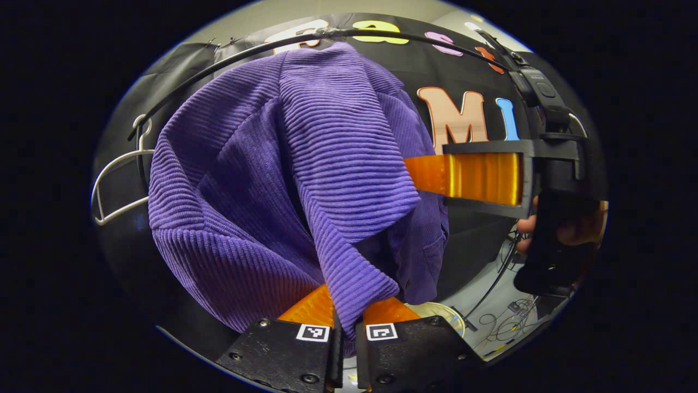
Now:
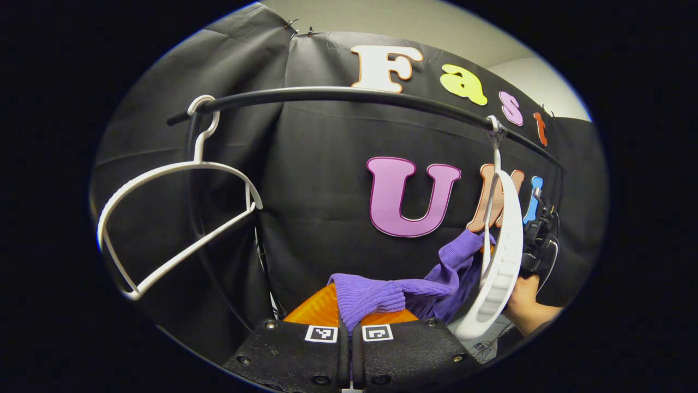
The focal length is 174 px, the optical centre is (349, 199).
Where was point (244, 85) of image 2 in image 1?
[177, 102]
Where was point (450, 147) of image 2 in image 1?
hidden
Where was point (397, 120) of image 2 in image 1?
hidden
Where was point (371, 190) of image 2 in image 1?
hidden
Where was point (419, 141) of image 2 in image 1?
hidden
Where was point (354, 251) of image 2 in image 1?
hidden
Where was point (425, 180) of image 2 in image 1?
hidden
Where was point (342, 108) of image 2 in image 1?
hidden
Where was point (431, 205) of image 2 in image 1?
hidden
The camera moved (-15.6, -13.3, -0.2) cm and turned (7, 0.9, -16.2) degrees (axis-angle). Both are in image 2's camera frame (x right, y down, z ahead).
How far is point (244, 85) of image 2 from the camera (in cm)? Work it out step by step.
Same point in image 1: (177, 102)
Lens distortion: too large to triangulate
Depth by eye ≈ 30.2 cm
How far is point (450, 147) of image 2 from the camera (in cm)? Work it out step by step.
Same point in image 1: hidden, so can't triangulate
Depth by eye ≈ 49.5 cm
